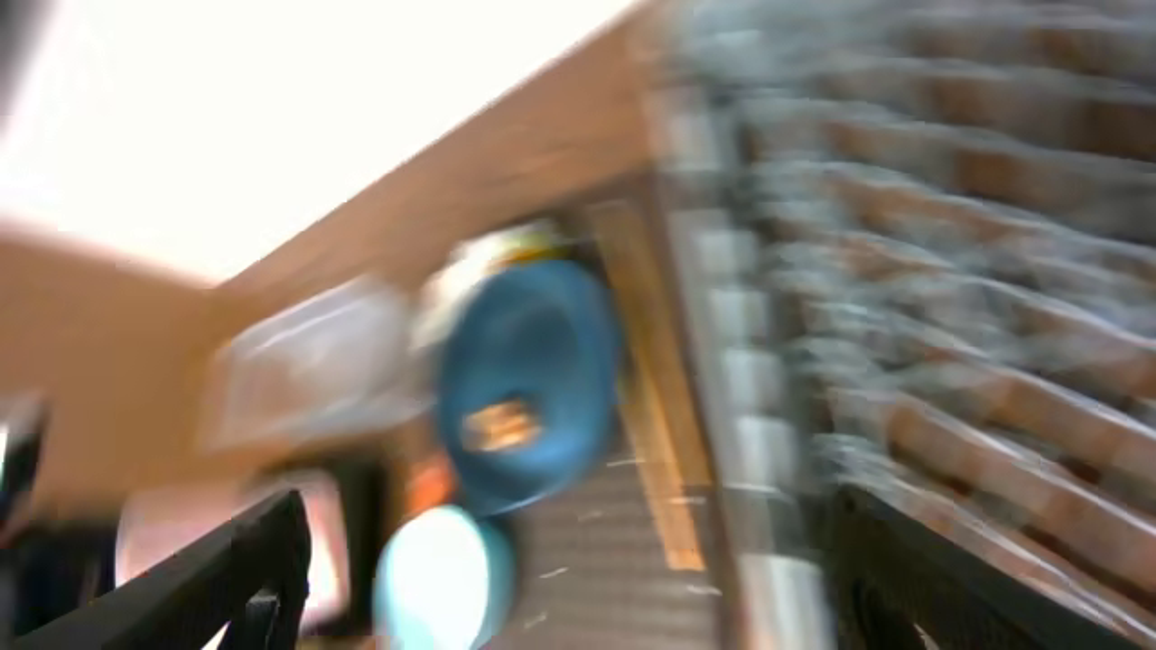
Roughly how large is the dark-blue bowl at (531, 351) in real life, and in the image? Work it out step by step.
Actual span: about 19.7 cm
Edge pixels: (514, 508), (540, 262)
Apparent span = sqrt((540 - 514)^2 + (508 - 262)^2) = 247 px
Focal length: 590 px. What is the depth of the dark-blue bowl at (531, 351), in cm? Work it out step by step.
Distance = focal length * actual span / apparent span = 590 * 19.7 / 247 = 47.1 cm
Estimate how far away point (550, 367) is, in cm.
50.0
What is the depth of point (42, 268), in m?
0.914
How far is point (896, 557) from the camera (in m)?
0.071
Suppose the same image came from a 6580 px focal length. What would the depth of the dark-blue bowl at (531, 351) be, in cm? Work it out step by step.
Distance = focal length * actual span / apparent span = 6580 * 19.7 / 247 = 524.8 cm
